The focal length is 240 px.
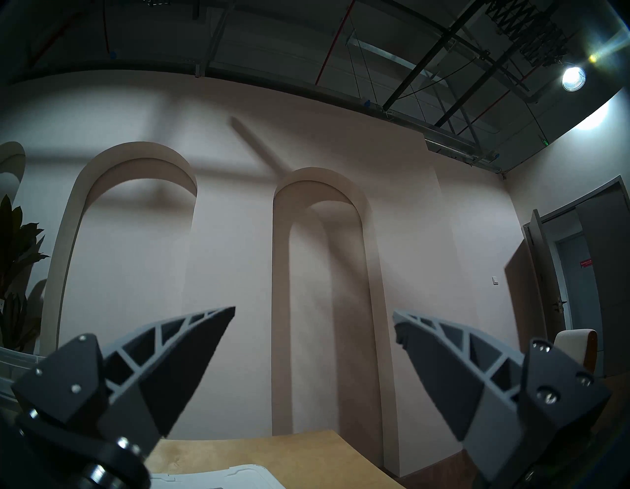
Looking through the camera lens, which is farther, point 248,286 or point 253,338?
point 248,286

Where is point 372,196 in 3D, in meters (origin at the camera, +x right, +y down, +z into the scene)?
(0.506, -0.395, 1.973)

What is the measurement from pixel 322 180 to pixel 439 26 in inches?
58.62

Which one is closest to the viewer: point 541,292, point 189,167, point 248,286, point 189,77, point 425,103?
point 248,286

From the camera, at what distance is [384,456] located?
1.428 metres

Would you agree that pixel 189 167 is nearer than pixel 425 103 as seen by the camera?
Yes

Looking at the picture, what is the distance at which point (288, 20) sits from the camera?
7.663 ft

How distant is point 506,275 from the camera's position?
101.44 inches

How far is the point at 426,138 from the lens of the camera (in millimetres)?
2709

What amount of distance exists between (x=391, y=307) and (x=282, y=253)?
0.863 metres

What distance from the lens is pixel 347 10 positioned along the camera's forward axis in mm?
2268

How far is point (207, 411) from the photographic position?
1114 mm

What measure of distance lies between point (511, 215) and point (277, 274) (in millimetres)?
3496

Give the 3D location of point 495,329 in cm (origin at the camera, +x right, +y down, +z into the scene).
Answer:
(189.9, 88.5, 221.6)

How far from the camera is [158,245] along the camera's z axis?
1.465 metres

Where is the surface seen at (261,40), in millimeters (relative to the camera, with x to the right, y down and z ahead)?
(-580, -2367, 2461)

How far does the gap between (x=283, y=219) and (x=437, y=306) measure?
1.377 m

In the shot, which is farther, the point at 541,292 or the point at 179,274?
the point at 541,292

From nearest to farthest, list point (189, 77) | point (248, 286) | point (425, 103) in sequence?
point (248, 286) < point (189, 77) < point (425, 103)

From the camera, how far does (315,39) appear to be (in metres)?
2.556

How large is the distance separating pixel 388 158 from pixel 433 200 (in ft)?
1.925

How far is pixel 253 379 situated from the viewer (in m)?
1.237

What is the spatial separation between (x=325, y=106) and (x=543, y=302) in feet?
11.873
